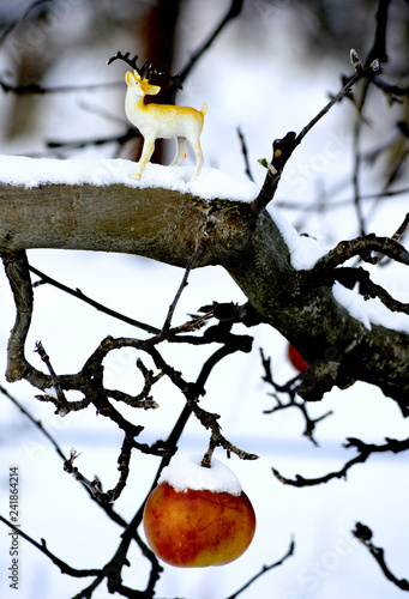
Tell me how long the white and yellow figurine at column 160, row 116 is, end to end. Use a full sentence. The actual length of the white and yellow figurine at column 160, row 116 is close to 9.0 centimeters.
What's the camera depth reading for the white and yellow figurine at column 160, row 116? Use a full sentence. The distance from the camera to the white and yellow figurine at column 160, row 116 is 56.3 centimeters.
